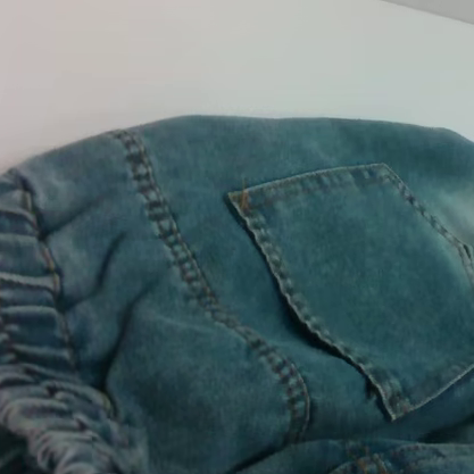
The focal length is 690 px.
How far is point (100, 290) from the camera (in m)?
0.220
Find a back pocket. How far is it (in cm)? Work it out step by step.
Position in the image: (371, 272)
Opposite edges: (312, 173), (448, 386)
Span in the image = √((448 − 312)² + (386 − 173)²) = 253 px
Actual span ≈ 11.4 cm
Distance = focal length × actual span / span in the image = 690 × 11.4 / 253 = 31.1 cm
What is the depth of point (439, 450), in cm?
23.9
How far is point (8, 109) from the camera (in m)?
0.256
